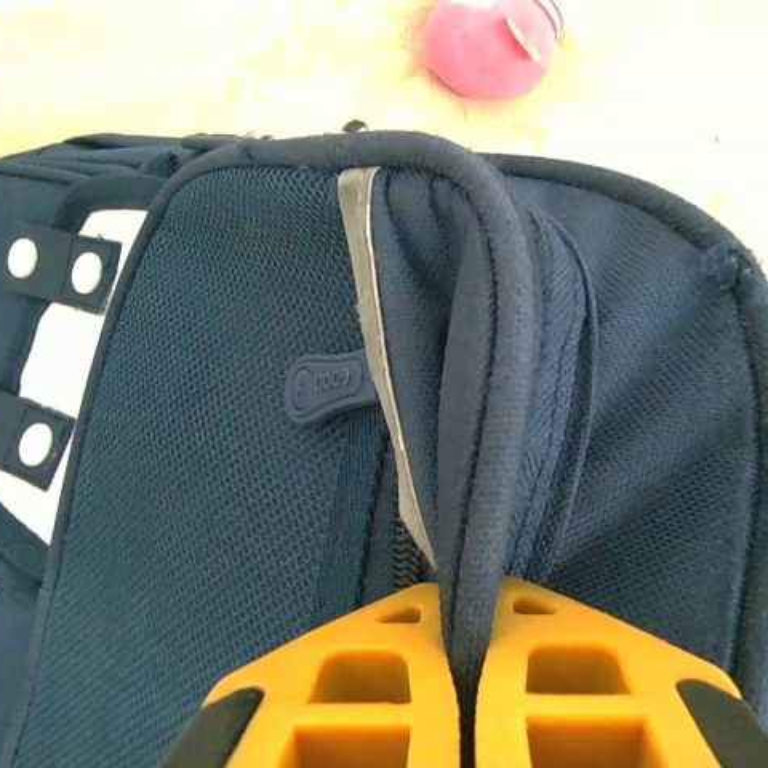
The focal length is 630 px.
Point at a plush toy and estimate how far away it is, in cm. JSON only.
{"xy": [492, 36], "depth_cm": 39.3}
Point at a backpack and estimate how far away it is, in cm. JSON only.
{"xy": [210, 480], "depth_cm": 12.3}
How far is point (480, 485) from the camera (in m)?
0.076
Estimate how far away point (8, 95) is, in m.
0.360
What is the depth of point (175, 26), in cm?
40.5
